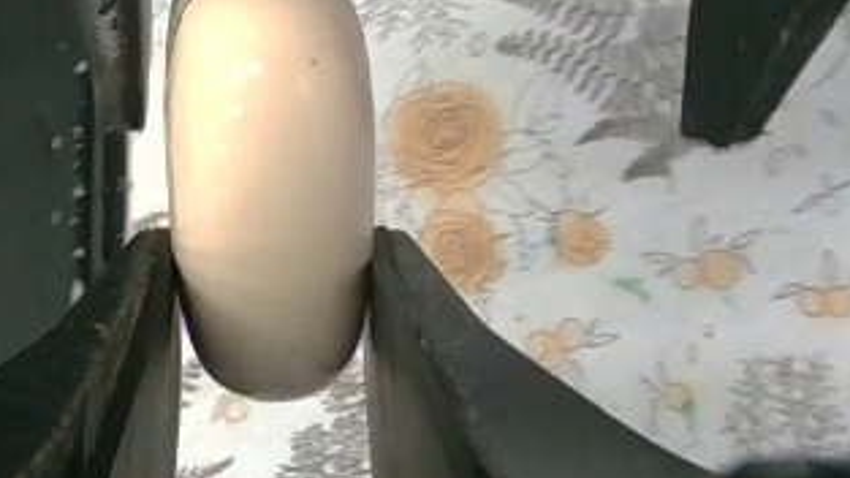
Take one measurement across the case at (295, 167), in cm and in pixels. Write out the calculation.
Actual span ≈ 2.2 cm
Edge pixels: (167, 167), (373, 167)
Span in pixels = 373 - 167 = 206 px
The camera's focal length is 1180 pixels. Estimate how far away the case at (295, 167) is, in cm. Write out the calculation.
Depth = focal length × actual span / span in pixels = 1180 × 2.2 / 206 = 12.6 cm
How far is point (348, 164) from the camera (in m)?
0.126
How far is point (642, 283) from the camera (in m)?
0.376
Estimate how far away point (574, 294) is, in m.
0.379
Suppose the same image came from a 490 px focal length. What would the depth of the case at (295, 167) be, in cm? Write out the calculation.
Depth = focal length × actual span / span in pixels = 490 × 2.2 / 206 = 5.2 cm
